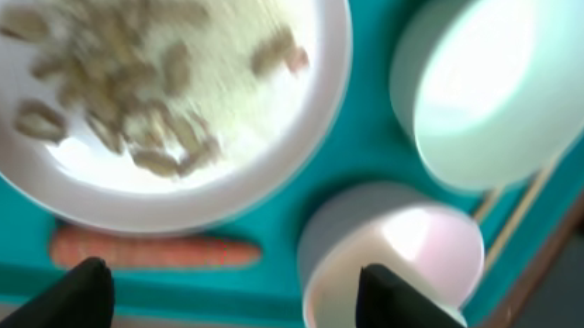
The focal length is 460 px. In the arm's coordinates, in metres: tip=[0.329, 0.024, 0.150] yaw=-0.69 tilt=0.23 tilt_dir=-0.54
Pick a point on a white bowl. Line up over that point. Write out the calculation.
White bowl: at (505, 62)
Spot straight below the gripper: (168, 75)
Gap right in the picture ≈ 0.205 m
Gap up in the picture ≈ -0.010 m (as if seen from straight overhead; perspective puts the point's pixel above the landing spot)
Picture right, in the arm's axes = (cos(yaw), sin(yaw)) = (cos(-0.69), sin(-0.69)) = (0.771, -0.637)
Picture up, in the arm's axes = (-sin(yaw), cos(yaw)) = (0.637, 0.771)
Move = gap right · picture right + gap up · picture up = 0.205 · (0.771, -0.637) + (-0.010) · (0.637, 0.771) = (0.152, -0.138) m
Target = tip + move = (0.329, 0.024) + (0.152, -0.138) = (0.481, -0.114) m
Distance to move = √(0.152² + (-0.138)²) = 0.205 m
Lined up to begin with (within 0.02 m)? 0.205 ≥ 0.02, so no
